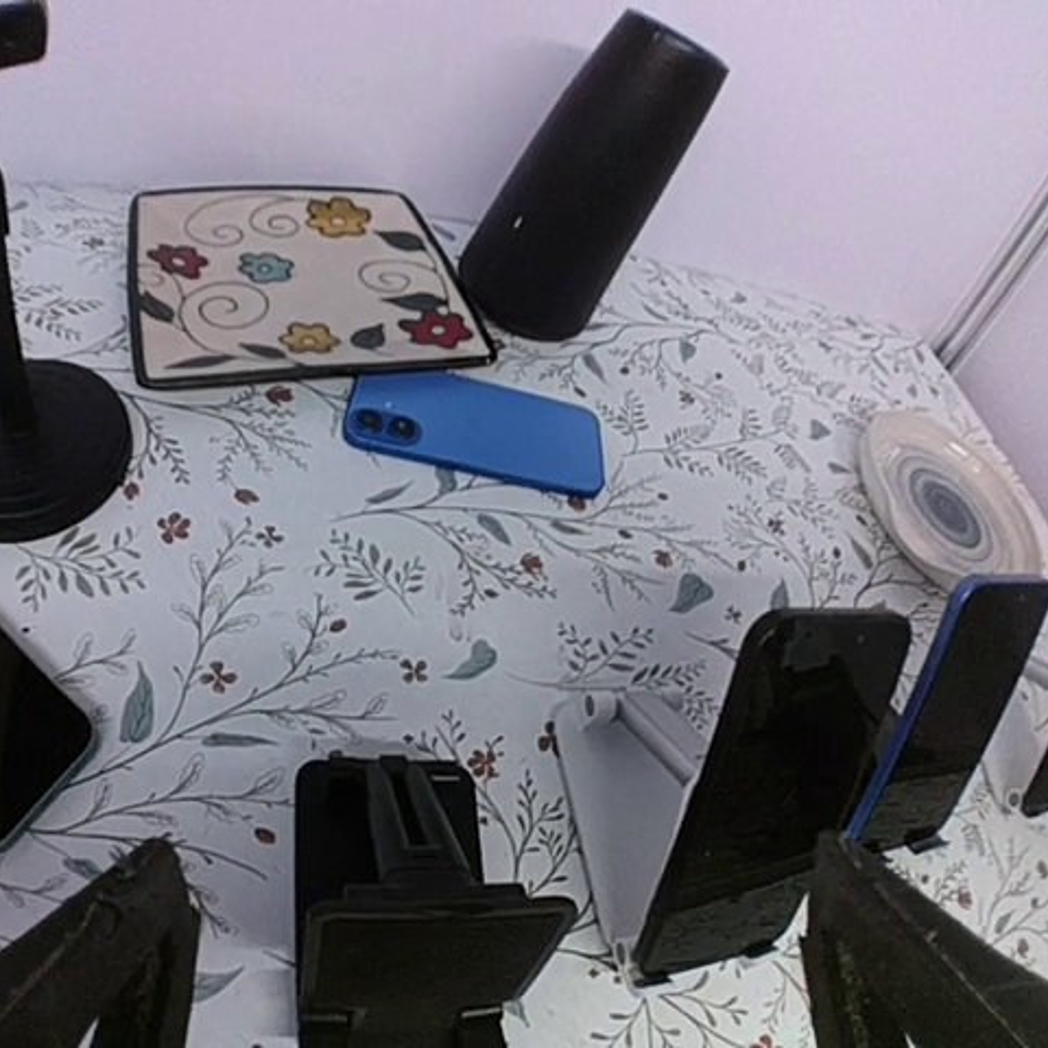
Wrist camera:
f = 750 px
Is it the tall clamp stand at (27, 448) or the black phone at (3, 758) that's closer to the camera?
black phone
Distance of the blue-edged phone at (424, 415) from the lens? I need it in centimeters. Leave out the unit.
40.5
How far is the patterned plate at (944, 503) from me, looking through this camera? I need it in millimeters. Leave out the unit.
508
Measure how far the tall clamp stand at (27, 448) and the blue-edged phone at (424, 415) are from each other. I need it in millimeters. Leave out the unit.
210
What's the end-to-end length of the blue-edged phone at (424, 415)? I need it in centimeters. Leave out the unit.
14.5
